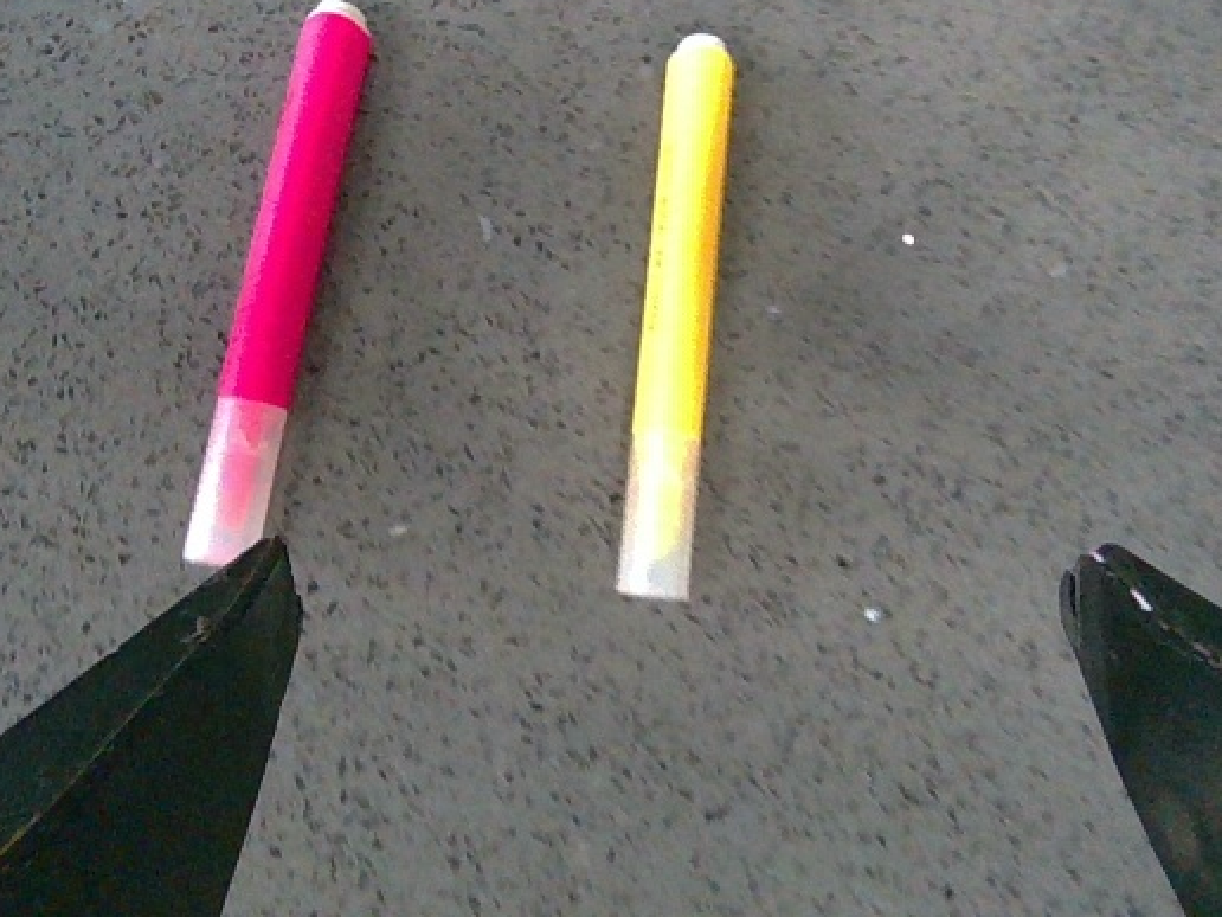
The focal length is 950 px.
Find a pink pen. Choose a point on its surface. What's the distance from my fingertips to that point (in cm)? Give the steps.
Where the fingertips would meet: at (662, 571), depth ≈ 10.0 cm
Pink pen: at (259, 377), depth ≈ 20.2 cm
Ahead = object depth - fingertip depth = 20.2 - 10.0 = 10.2 cm
Right of the fingertips ≈ -7.9 cm
Down from the fingertips ≈ -1.9 cm
Distance = sqrt(ahead^2 + right^2 + down^2) = sqrt(10.2^2 + (-7.9)^2 + (-1.9)^2) = 13.0 cm
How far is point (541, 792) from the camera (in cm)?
19.4
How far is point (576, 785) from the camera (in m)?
0.19
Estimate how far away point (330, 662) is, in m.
0.20
